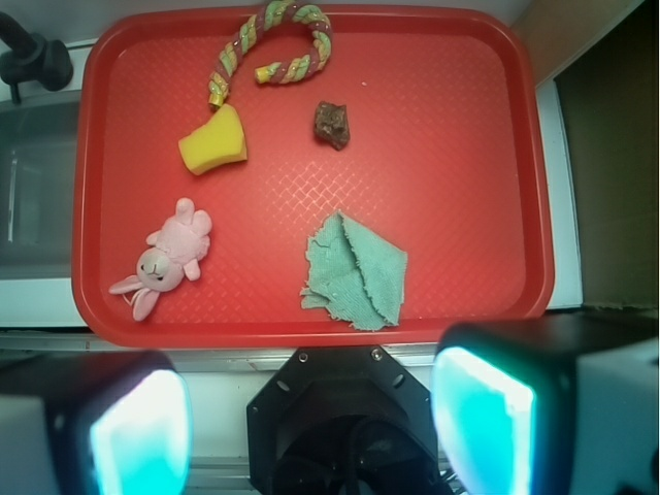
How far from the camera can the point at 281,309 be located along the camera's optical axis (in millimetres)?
292

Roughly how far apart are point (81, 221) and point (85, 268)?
0.041 m

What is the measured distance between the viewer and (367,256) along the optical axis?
280mm

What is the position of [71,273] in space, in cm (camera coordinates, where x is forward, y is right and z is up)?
(27.8, -20.5, -1.8)

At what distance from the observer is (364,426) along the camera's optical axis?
0.650 feet

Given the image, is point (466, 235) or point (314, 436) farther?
point (466, 235)

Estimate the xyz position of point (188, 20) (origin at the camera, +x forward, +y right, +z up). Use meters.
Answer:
(0.304, -0.118, 0.218)

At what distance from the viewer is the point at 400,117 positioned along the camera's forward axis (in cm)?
30.7

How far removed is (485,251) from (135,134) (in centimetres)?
33.3

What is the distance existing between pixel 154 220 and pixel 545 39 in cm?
38.6

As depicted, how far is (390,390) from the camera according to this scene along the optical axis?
0.265m

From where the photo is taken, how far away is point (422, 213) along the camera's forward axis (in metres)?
0.300

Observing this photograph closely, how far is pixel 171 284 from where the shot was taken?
0.273 m

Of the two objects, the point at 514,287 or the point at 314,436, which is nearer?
the point at 314,436

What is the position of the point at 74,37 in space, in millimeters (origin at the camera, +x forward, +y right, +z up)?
(310, -239, 215)

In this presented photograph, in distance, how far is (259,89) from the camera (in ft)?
1.009

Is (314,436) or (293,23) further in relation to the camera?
(293,23)

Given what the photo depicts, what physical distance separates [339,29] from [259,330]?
0.286 metres

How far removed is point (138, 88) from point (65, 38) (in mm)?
104

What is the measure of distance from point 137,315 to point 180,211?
0.096 metres

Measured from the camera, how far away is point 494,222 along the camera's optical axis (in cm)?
30.0
